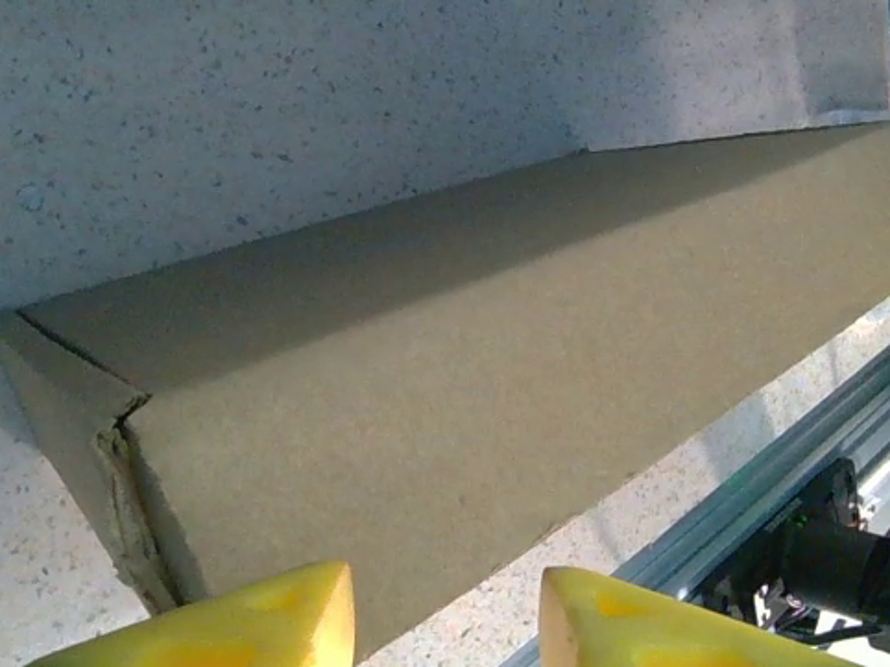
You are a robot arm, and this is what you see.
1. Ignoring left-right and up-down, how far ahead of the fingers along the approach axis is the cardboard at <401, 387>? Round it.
approximately 5 centimetres
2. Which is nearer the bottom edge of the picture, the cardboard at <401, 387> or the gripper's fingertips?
the gripper's fingertips
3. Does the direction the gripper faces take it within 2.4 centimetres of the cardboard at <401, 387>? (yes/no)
yes
